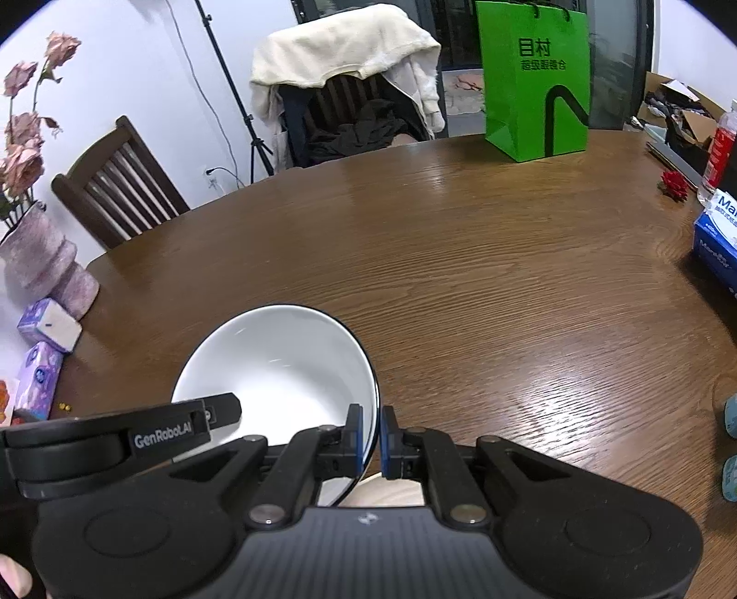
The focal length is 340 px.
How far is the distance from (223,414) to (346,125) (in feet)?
3.995

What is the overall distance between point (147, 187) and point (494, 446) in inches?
46.94

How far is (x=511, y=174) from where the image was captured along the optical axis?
0.459m

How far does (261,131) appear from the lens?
4.646 feet

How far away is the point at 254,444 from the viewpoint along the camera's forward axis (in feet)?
0.288

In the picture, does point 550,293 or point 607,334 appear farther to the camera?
point 550,293

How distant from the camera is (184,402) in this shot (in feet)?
0.445

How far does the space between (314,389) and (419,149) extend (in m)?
0.516

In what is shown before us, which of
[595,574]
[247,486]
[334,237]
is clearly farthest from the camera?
[334,237]

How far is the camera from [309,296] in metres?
0.393

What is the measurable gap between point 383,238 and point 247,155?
1453 millimetres

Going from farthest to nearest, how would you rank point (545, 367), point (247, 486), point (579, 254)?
point (579, 254) > point (545, 367) > point (247, 486)

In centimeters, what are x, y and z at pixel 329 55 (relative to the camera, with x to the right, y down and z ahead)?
(-13.9, -95.3, 88.7)

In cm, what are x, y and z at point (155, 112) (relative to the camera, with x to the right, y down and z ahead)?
(-83.6, -85.6, 93.1)

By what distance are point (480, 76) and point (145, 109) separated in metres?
2.901

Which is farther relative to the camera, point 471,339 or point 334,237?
point 334,237

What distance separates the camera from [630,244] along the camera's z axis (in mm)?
343

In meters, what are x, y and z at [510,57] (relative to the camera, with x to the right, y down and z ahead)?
(0.201, -0.393, 0.340)

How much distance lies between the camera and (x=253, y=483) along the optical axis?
7.7cm

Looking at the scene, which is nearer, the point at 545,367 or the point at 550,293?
the point at 545,367

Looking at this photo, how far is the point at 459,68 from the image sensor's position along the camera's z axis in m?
2.611

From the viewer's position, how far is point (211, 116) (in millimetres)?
1239

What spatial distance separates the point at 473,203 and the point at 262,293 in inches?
11.95
